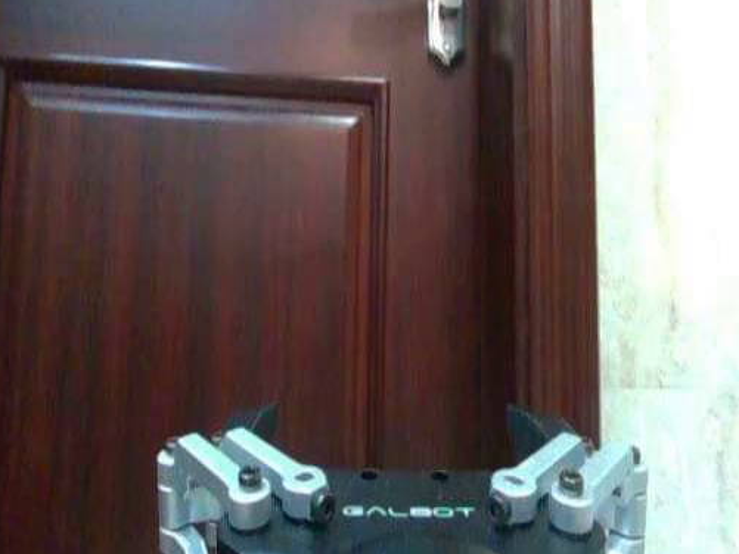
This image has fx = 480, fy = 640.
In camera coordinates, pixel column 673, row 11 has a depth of 20.4 in.
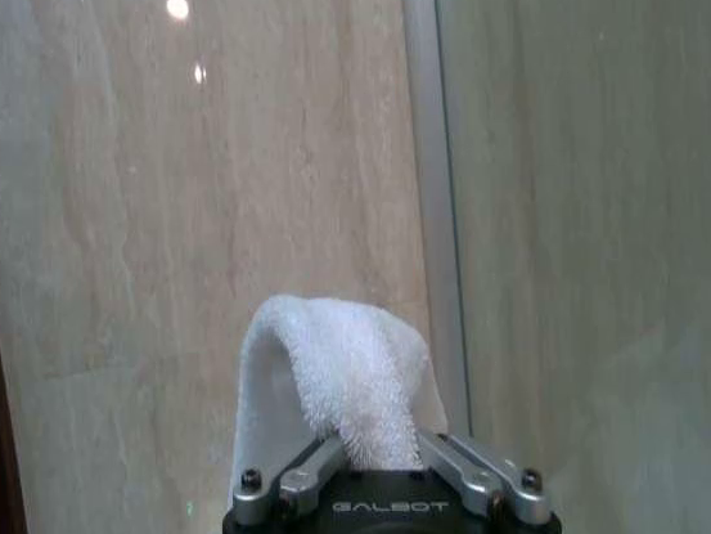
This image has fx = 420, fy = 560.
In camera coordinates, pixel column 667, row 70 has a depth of 25.7 in.
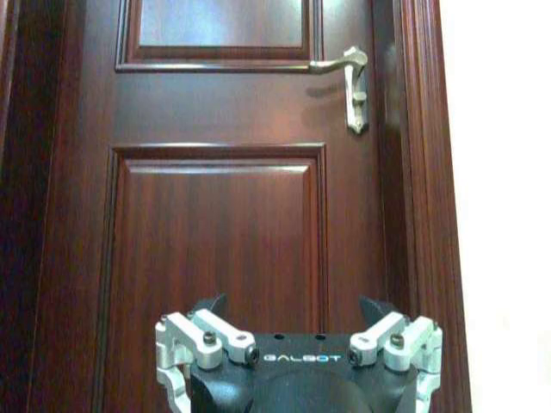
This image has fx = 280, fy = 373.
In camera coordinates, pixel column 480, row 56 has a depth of 20.5 in.
